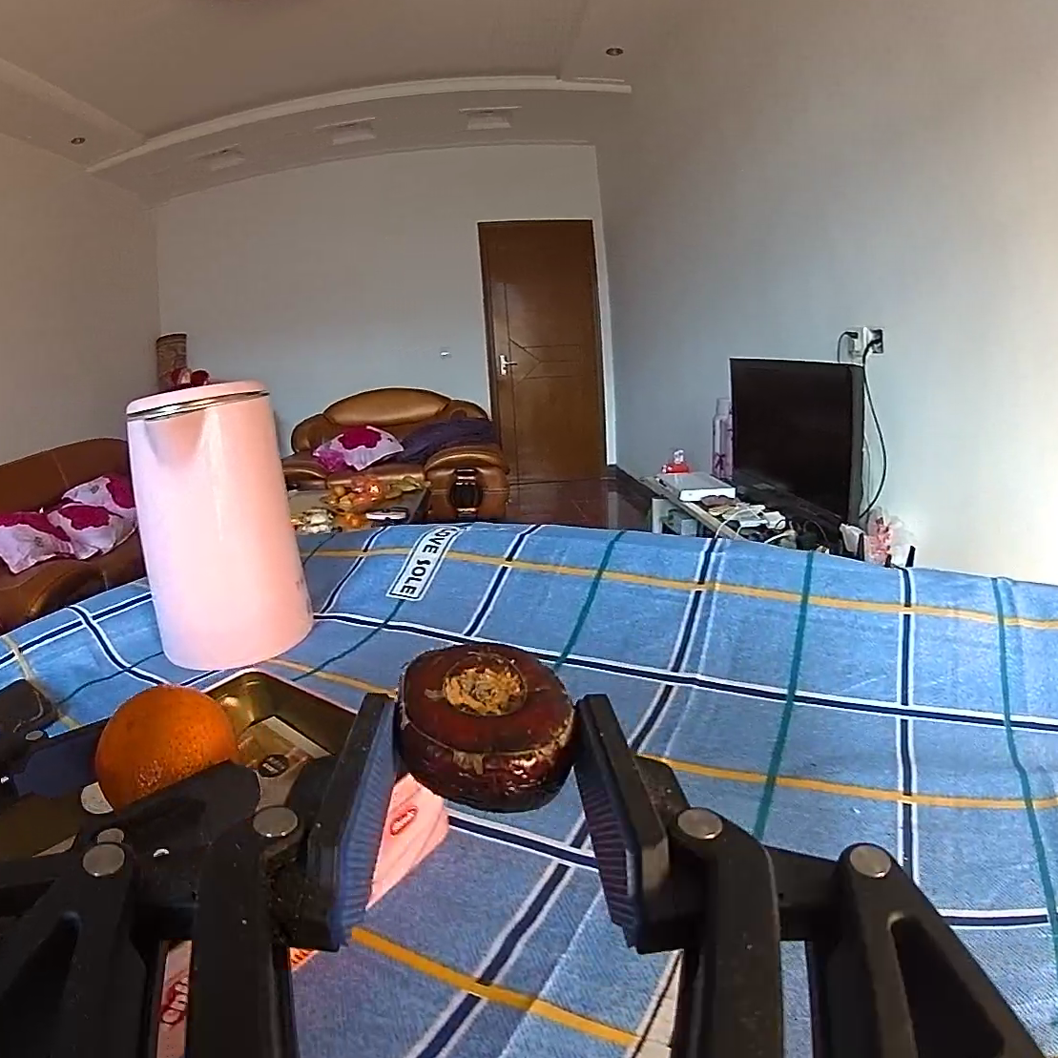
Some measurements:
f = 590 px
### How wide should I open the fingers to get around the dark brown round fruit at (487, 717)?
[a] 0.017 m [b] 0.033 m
b

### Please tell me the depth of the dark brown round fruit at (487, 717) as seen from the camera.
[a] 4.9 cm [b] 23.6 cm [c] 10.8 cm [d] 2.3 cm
c

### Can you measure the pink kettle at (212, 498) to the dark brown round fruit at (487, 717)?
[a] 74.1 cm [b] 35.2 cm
b

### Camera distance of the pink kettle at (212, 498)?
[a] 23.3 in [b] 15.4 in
b

